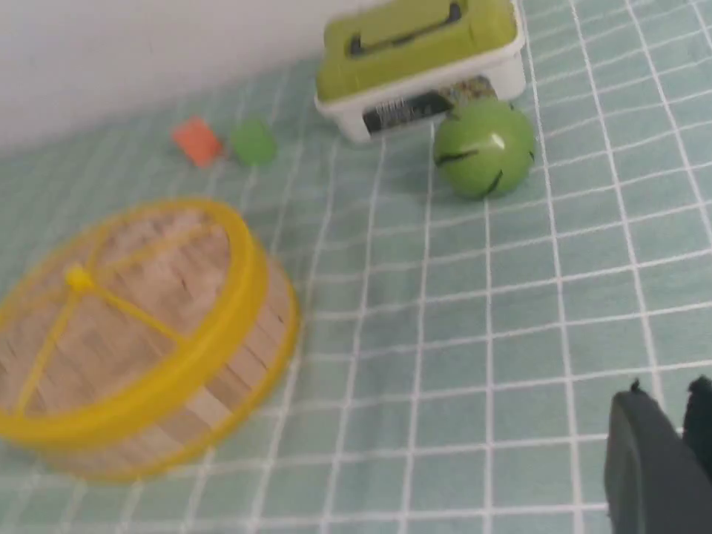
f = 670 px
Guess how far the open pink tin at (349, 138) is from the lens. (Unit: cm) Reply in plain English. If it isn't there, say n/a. n/a
